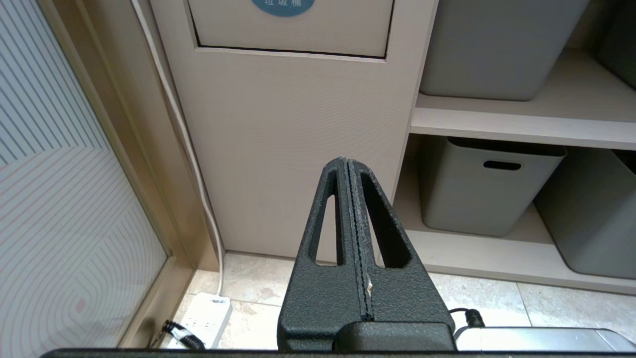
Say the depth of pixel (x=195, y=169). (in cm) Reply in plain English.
The depth is 63.9 cm.

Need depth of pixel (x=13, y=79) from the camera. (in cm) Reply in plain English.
Pixel (x=13, y=79) sits about 37.5 cm away.

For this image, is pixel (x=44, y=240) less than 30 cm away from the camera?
nope

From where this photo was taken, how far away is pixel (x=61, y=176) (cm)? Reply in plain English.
Somewhere near 45.1 cm.

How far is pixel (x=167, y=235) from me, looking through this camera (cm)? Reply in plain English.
Somewhere near 71.6 cm.

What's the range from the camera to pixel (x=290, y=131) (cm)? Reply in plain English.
Pixel (x=290, y=131) sits about 58.3 cm away.

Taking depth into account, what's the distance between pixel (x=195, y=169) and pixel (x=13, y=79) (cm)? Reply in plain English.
Best guess: 30.3 cm.

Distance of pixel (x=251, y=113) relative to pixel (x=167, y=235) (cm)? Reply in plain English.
About 35.7 cm apart.

